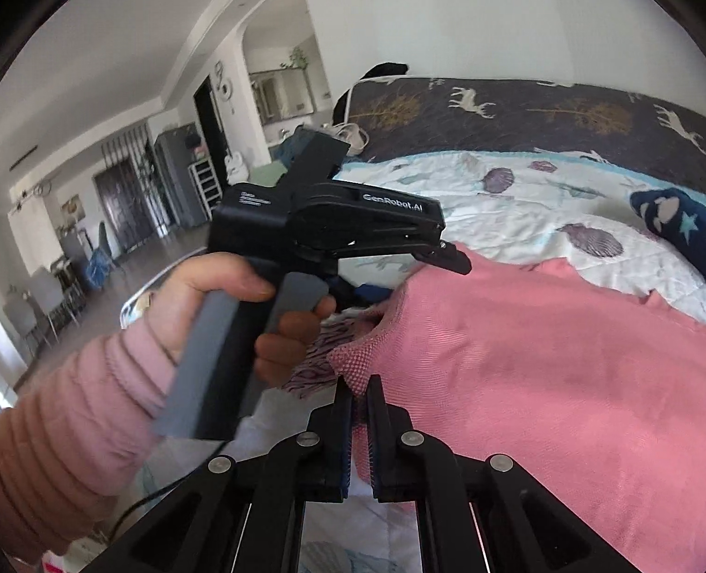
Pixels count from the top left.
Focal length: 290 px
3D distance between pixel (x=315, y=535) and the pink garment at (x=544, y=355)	0.182 m.
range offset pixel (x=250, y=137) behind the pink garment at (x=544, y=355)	2.454 m.
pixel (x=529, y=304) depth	0.207 m.
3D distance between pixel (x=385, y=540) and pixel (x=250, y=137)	3.241 m.
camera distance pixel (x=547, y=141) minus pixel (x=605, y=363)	0.600 m.
